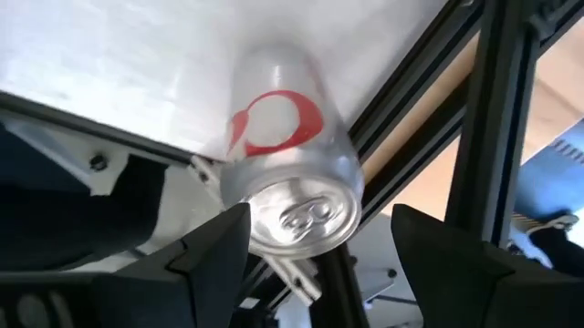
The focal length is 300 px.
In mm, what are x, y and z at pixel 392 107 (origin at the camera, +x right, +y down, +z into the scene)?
(69, -40, 209)

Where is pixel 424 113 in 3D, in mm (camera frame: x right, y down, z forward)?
(101, -40, 229)

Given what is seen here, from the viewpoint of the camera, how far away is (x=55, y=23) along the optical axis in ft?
0.555

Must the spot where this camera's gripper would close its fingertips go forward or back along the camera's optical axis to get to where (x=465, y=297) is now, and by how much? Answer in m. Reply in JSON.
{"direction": "back", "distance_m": 0.042}

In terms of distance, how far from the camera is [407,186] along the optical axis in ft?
0.913

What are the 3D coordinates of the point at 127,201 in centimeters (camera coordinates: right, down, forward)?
(-37.5, 8.3, 65.2)

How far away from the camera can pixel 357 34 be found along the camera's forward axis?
0.184 metres

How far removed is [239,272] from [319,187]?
0.137 ft

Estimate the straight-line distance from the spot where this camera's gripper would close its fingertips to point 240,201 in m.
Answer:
0.032

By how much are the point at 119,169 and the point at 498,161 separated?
1050 mm

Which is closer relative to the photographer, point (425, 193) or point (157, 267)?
point (157, 267)

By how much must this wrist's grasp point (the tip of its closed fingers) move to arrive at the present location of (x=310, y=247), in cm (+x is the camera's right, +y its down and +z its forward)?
(-0.4, 1.7, 1.6)

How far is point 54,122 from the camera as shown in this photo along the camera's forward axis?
0.214 meters

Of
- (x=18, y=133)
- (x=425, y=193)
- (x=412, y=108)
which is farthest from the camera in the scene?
(x=18, y=133)

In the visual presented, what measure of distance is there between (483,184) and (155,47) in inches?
7.67

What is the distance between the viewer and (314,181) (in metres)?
0.109

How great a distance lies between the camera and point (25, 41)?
0.175m

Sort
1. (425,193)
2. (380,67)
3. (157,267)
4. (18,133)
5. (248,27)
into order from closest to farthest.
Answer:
(157,267)
(248,27)
(380,67)
(425,193)
(18,133)

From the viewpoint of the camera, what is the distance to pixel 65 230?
53.9 cm

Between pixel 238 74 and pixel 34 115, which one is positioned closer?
pixel 238 74

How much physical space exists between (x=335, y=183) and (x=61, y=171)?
0.686m

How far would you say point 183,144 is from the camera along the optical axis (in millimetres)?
232

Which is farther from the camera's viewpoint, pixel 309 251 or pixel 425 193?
pixel 425 193

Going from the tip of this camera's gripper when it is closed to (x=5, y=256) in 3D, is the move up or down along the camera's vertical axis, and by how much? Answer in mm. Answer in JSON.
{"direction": "down", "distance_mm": 133}

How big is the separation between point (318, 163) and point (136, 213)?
2.172ft

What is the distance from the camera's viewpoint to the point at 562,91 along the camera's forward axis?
0.752 ft

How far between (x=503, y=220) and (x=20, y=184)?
0.708 metres
